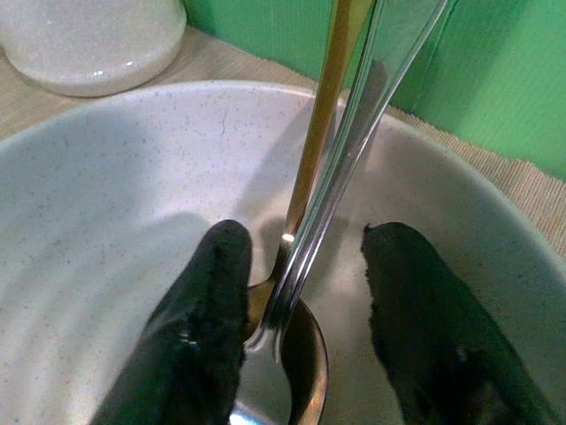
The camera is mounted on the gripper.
<question>how far away is the point at x=57, y=186 from the camera in this shot
Give it in centimeters.</question>
<answer>10.9 cm.</answer>
<question>Estimate how far from the lens the spoon at x=304, y=258 is. Give it in centimeters.</question>
<answer>10.3 cm.</answer>
<question>What depth would a depth sensor at the camera report for the point at x=337, y=179 (centimeters)?</question>
<answer>9.8 cm.</answer>
<question>The point at x=467, y=88 — depth (centimeters)?</question>
<answer>16.6 cm.</answer>
<question>Please report the distance between the lens and the point at x=40, y=296. Give it in centimeters.</question>
<answer>10.8 cm.</answer>
<question>Is the point at x=191, y=349 nearer the camera than the point at x=31, y=262, or is it the reverse?</question>
<answer>The point at x=191, y=349.</answer>
<question>Under 14 cm from the camera, the point at x=172, y=320? (yes/no)</question>
<answer>Yes.</answer>
<question>I'd like to know the distance between the point at x=31, y=262 and the spoon at x=304, y=258. Give it in centimeters.</question>
<answer>8.1 cm.</answer>
